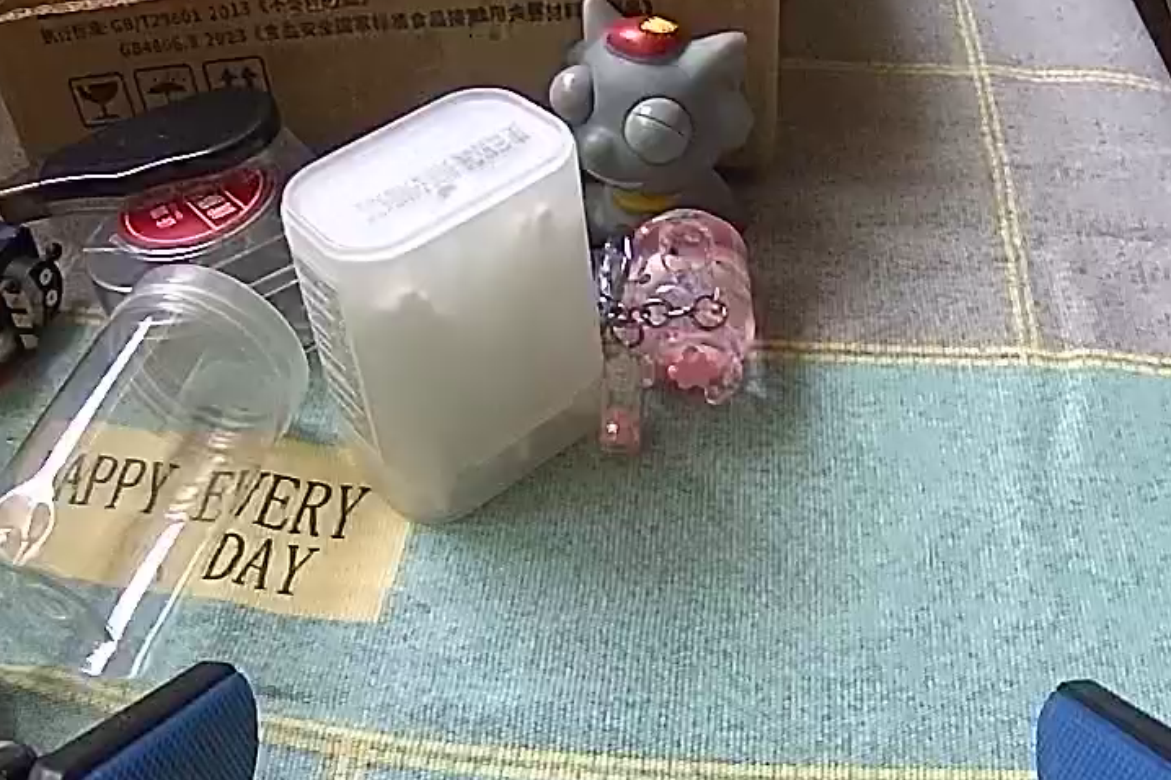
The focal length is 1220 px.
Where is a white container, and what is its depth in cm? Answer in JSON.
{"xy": [442, 250], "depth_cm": 24.8}
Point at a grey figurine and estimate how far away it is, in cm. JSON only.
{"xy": [651, 103], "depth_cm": 31.2}
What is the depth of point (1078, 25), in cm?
45.9
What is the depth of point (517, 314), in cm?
26.9
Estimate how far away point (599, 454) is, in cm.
30.6
